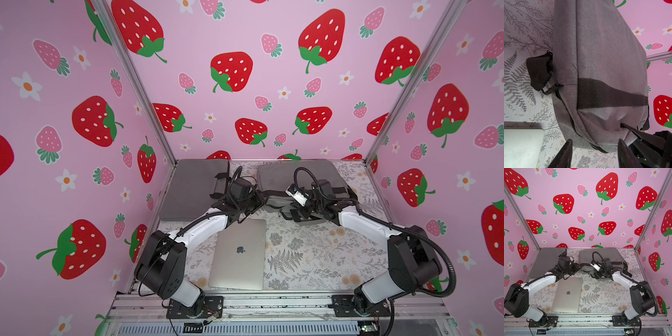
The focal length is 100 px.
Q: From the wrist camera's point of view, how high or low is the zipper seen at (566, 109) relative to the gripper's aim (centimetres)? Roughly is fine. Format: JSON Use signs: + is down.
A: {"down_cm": -1}
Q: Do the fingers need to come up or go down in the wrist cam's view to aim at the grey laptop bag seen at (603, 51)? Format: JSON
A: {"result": "up"}
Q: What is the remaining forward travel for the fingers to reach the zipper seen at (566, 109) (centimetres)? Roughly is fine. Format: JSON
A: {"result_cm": 4}
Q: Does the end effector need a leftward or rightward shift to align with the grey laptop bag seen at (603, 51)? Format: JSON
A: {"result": "right"}
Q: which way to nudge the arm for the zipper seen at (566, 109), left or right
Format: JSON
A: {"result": "left"}
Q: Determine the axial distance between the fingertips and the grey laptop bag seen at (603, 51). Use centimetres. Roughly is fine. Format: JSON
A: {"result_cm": 12}
